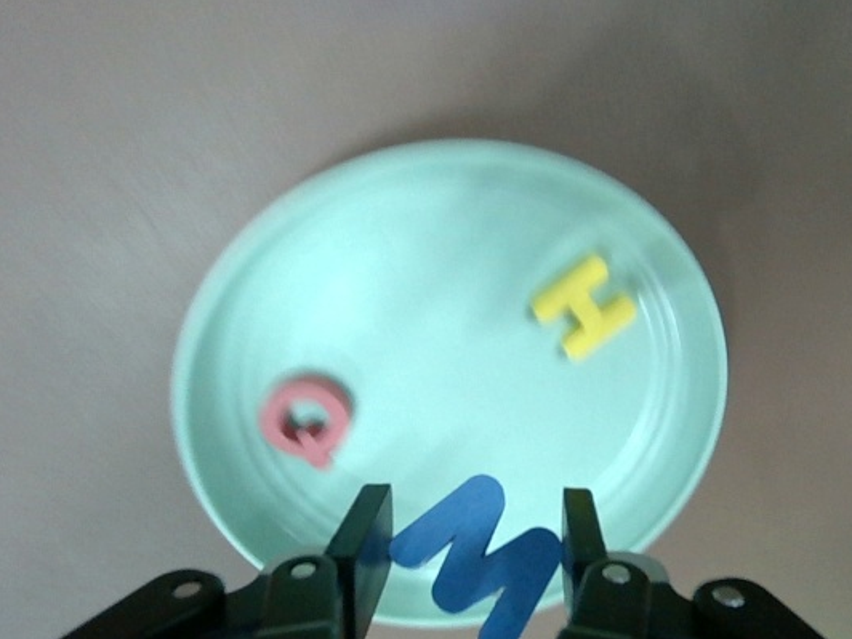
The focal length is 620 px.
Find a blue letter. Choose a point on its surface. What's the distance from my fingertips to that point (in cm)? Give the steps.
Where the fingertips would meet: pixel (475, 539), depth: about 16.4 cm
Blue letter: pixel (518, 569), depth: about 14.4 cm
Forward = object depth - fingertip depth = 14.4 - 16.4 = -2.0 cm
Right of the fingertips: about 1.1 cm
Down from the fingertips: about -0.1 cm
Distance = sqrt(forward^2 + right^2 + down^2) = sqrt((-2.0)^2 + 1.1^2 + (-0.1)^2) = 2.3 cm
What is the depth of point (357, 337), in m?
0.23
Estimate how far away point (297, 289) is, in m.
0.22
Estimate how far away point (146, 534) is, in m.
0.26
